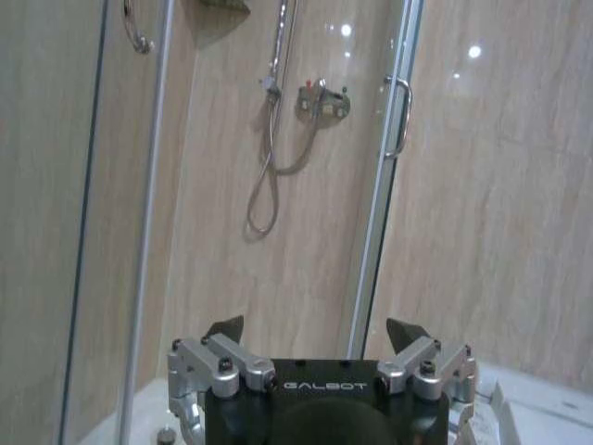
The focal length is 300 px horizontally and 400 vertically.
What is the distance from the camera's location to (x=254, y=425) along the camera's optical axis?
0.140 metres

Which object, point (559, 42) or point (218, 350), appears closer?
point (218, 350)

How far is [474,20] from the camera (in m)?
1.141

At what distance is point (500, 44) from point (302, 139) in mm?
778

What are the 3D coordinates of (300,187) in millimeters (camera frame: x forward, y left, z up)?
(1244, 5, 111)

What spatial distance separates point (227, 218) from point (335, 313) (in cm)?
53.6

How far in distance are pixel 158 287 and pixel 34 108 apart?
68.7 cm

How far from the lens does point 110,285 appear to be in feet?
3.315

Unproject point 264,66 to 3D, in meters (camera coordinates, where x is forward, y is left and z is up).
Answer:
(1.256, 0.154, 0.487)

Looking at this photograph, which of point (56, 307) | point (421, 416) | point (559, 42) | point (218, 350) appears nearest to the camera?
point (421, 416)

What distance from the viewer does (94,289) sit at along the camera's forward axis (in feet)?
3.102

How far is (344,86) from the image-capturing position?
121.8cm

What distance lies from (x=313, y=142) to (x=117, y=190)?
0.712m

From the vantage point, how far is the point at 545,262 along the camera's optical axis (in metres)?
1.121

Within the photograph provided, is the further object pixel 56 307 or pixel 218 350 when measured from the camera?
pixel 56 307

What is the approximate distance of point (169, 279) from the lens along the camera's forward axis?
1.318 metres

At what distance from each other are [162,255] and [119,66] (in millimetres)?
570

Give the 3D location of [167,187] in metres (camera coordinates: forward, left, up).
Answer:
(1.225, 0.542, 0.110)

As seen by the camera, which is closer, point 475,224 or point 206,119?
point 475,224

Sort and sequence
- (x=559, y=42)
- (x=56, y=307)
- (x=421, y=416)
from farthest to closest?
(x=559, y=42) > (x=56, y=307) > (x=421, y=416)

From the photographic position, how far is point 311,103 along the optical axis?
1200mm

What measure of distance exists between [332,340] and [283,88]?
79.5 centimetres

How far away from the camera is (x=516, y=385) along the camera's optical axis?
37.56 inches
